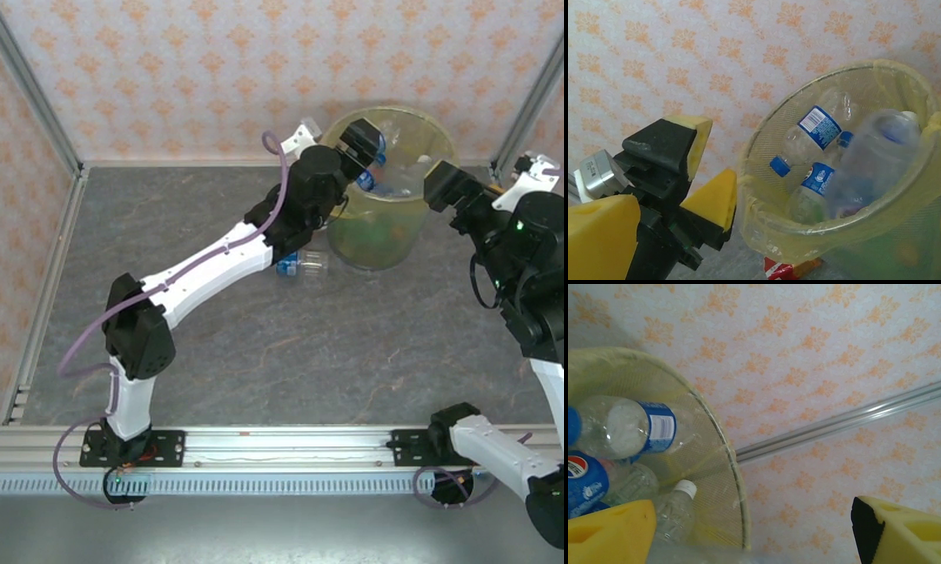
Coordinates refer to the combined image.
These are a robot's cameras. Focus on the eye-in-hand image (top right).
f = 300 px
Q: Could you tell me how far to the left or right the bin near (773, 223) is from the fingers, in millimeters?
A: Best guess: 19 millimeters left.
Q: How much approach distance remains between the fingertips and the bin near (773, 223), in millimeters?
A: I'd say 157 millimeters.
